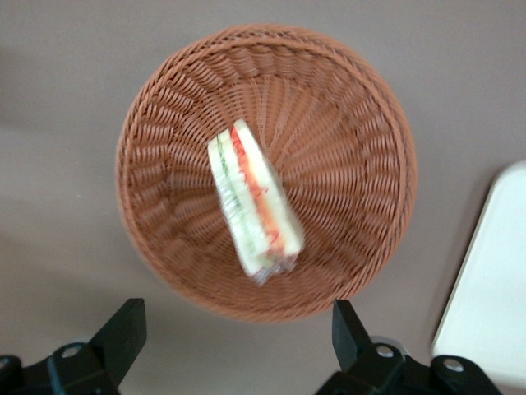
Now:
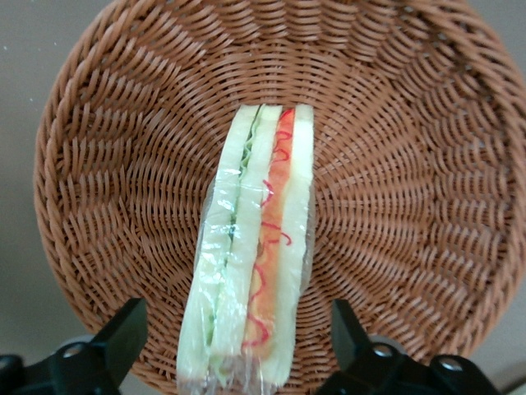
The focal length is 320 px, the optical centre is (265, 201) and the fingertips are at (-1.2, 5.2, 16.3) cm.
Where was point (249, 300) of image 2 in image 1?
[262, 226]
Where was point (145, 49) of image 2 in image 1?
[152, 127]
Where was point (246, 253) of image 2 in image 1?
[249, 208]
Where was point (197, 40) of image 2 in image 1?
[174, 110]
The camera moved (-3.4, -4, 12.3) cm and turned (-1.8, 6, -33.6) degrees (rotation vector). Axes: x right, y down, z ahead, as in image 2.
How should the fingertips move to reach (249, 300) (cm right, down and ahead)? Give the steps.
In image 1: (262, 226)
Lens distortion: small
Corrected for the turn = (262, 226) rotated by (1.8, -6, 33.6) degrees = (220, 201)
Parallax in y = 201 − 300 = -99 px
Pixels from centre = 201 − 201 = 0 px
Depth = (focal length × move down − pixels from centre × move ahead) / parallax = (320 × (-4) − 0 × 12.3) / (-99) = (-1280 − 0) / (-99) = -1280 / (-99) = 12.9 cm
Right of the camera = (x − centre x) × depth / focal length = (249 − 265) × 12.9 / 320 = -0.6 cm
Down from the camera = (y − centre y) × depth / focal length = (300 − 201) × 12.9 / 320 = 4.0 cm
Offset = (right, down, depth) − fingertips = (-0.6, 4.0, 12.9) − (-1.2, 5.2, 16.3) = (0.6, -1.2, -3.4) cm
If I closed now, would that point be between the fingertips? maybe
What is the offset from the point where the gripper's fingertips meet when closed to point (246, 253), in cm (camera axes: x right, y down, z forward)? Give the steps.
In image 1: (249, 208)
Lens distortion: small
Corrected for the turn = (249, 208) rotated by (1.8, -6, 33.6) degrees = (219, 179)
Parallax in y = 179 − 253 = -74 px
Pixels from centre = 179 − 201 = -22 px
Depth = (focal length × move down − pixels from centre × move ahead) / parallax = (320 × (-4) − (-22) × 12.3) / (-74) = (-1280 − (-270.6)) / (-74) = -1009.4 / (-74) = 13.6 cm
Right of the camera = (x − centre x) × depth / focal length = (246 − 265) × 13.6 / 320 = -0.8 cm
Down from the camera = (y − centre y) × depth / focal length = (253 − 201) × 13.6 / 320 = 2.2 cm
Offset = (right, down, depth) − fingertips = (-0.8, 2.2, 13.6) − (-1.2, 5.2, 16.3) = (0.4, -3.0, -2.7) cm
If I closed now, would that point be between the fingertips? no
